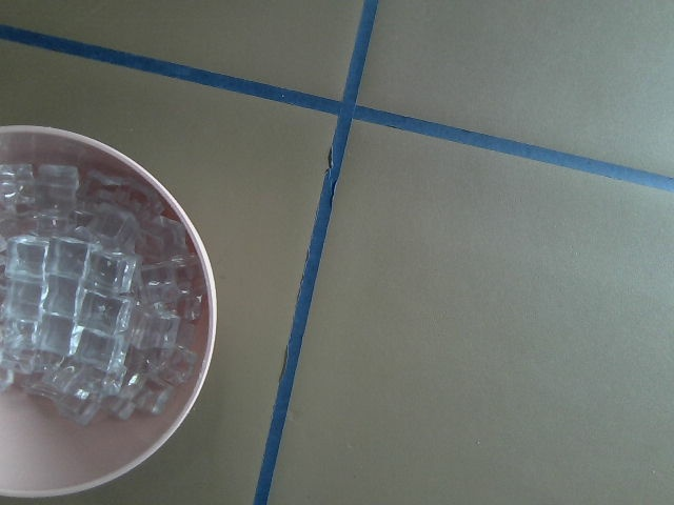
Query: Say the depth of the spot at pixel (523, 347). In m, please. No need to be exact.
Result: I'd estimate 0.37 m.
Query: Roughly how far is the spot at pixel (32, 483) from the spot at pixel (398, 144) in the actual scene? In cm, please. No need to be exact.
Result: I'd say 31 cm.
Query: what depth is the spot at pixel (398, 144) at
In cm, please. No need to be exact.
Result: 36 cm.
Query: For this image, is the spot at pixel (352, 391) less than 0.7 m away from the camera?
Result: Yes
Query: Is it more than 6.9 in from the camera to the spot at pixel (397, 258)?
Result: Yes
